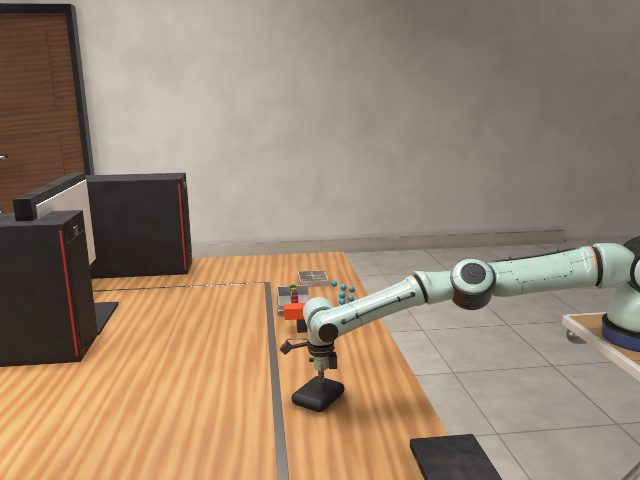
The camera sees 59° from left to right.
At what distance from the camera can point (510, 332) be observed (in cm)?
374.2

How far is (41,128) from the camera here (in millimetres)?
4952

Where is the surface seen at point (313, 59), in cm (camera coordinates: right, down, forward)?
(-6.0, -166.3, 518.7)

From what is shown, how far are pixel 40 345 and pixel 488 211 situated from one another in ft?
15.936

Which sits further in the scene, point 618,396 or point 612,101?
point 612,101

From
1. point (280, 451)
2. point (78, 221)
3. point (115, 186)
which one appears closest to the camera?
point (280, 451)

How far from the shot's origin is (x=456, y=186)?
18.554ft

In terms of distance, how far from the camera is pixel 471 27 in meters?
5.280

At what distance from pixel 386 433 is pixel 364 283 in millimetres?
3407

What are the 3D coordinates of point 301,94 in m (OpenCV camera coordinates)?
(-0.173, -1.358, 5.254)

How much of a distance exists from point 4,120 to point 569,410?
4.887 metres

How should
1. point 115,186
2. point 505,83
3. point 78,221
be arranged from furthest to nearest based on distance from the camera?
1. point 505,83
2. point 115,186
3. point 78,221

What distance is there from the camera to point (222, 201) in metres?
5.420

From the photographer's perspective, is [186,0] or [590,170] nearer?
[186,0]

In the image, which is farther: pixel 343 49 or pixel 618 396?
pixel 343 49

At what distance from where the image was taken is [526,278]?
51.86 inches

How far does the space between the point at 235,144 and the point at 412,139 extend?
1.708m

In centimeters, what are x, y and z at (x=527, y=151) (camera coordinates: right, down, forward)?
(208.2, -88.8, 564.9)

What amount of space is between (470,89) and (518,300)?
221.7 centimetres

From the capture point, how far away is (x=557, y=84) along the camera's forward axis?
18.086 ft

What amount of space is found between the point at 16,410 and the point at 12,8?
14.301ft

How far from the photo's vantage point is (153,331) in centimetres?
192.0

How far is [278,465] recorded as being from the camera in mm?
1218
